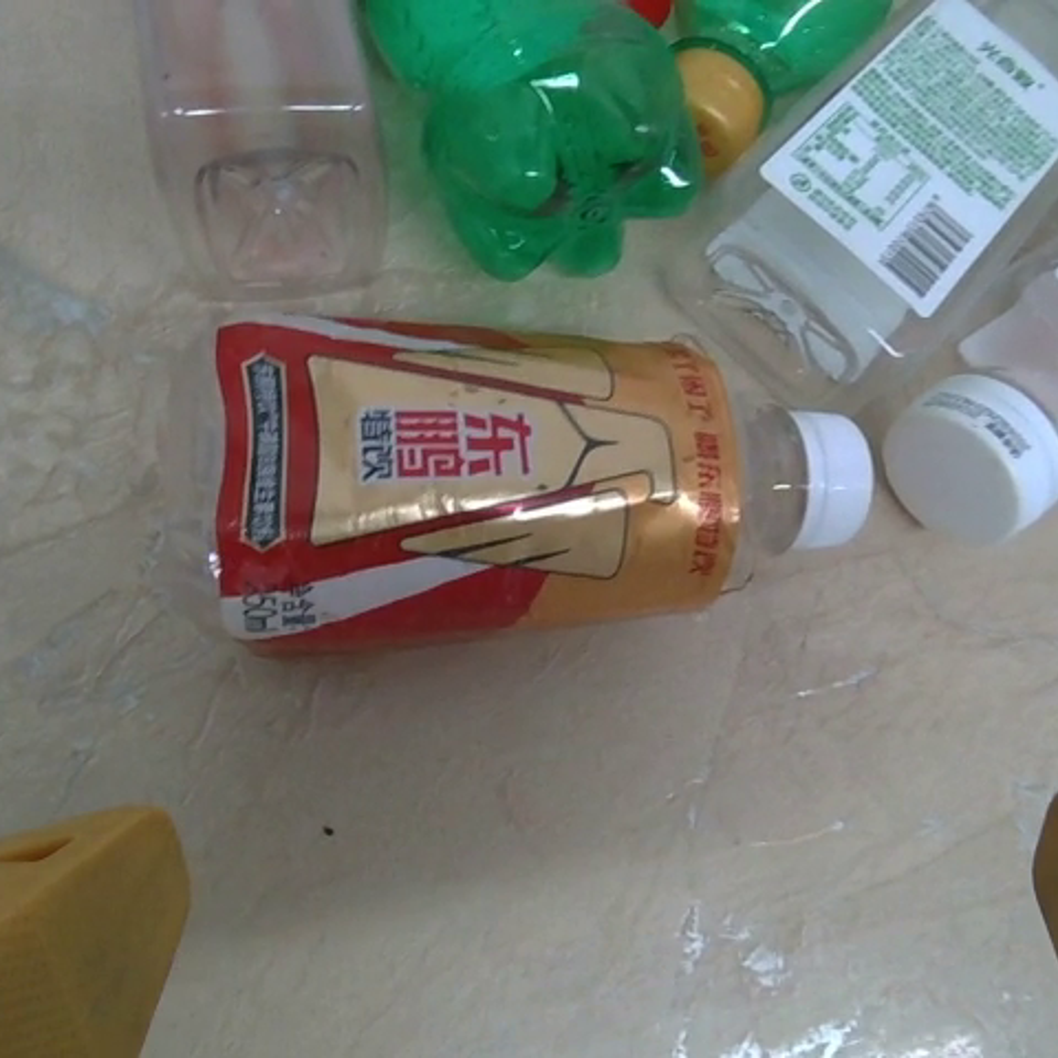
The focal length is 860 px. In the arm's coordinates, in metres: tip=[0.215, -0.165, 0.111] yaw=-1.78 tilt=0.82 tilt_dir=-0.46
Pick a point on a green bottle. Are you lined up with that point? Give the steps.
Green bottle: at (556, 133)
Going straight down, the gripper lands at: (482, 826)
Error right in the image ≈ 0.000 m
Error up in the image ≈ 0.133 m
Image right, in the arm's axes = (cos(yaw), sin(yaw)) = (cos(-1.78), sin(-1.78)) = (-0.208, -0.978)
Image up, in the arm's axes = (-sin(yaw), cos(yaw)) = (0.978, -0.208)
Move = error right × image right + error up × image up = 0.000 × (-0.208, -0.978) + 0.133 × (0.978, -0.208) = (0.130, -0.028) m
Goal = tip + move = (0.215, -0.165) + (0.130, -0.028) = (0.345, -0.193) m
Distance to move = √(0.130² + (-0.028)²) = 0.133 m
Lined up (within 0.02 m)? 0.133 ≥ 0.02, so no
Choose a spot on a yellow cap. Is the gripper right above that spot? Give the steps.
Yellow cap: at (728, 100)
Going straight down, the gripper lands at: (482, 826)
Error right in the image ≈ 0.047 m
Error up in the image ≈ 0.170 m
Image right, in the arm's axes = (cos(yaw), sin(yaw)) = (cos(-1.78), sin(-1.78)) = (-0.208, -0.978)
Image up, in the arm's axes = (-sin(yaw), cos(yaw)) = (0.978, -0.208)
Move = error right × image right + error up × image up = 0.047 × (-0.208, -0.978) + 0.170 × (0.978, -0.208) = (0.156, -0.081) m
Goal = tip + move = (0.215, -0.165) + (0.156, -0.081) = (0.371, -0.246) m
Distance to move = √(0.156² + (-0.081)²) = 0.176 m
Lined up (within 0.02 m)? 0.176 ≥ 0.02, so no
